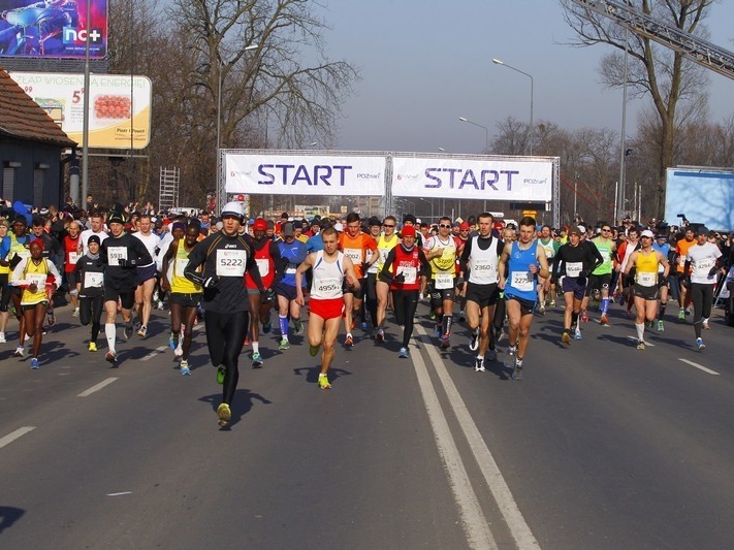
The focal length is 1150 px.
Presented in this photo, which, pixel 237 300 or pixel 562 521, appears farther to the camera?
pixel 237 300

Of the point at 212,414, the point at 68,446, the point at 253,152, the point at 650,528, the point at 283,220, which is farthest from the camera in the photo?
the point at 253,152

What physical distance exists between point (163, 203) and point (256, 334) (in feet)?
124

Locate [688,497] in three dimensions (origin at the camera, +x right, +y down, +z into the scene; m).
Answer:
(2.13, 1.48, 7.65)

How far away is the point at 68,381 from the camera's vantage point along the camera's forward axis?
43.3 feet

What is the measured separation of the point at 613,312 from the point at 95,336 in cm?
1444

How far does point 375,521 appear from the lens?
674 cm

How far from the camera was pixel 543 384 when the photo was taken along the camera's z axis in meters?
13.5

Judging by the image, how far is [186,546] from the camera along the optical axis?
6.17 metres

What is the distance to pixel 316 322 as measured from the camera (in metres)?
12.7

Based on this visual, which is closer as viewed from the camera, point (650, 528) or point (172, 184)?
point (650, 528)

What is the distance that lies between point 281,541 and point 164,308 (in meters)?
19.1

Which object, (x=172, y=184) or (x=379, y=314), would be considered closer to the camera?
(x=379, y=314)

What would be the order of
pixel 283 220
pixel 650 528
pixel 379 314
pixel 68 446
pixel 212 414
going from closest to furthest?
pixel 650 528
pixel 68 446
pixel 212 414
pixel 379 314
pixel 283 220

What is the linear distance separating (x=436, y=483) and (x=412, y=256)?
876 centimetres

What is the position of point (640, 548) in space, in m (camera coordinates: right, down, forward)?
(1.50, 1.50, 6.32)

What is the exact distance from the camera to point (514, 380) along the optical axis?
13752 millimetres

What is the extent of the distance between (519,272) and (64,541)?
8.80 metres

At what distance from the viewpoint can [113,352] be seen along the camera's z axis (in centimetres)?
1469

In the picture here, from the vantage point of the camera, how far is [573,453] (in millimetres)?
9078

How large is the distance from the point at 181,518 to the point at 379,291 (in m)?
10.7

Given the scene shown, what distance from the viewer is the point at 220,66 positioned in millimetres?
54624

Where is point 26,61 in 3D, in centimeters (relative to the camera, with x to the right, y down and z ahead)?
(-1402, -880, 4721)
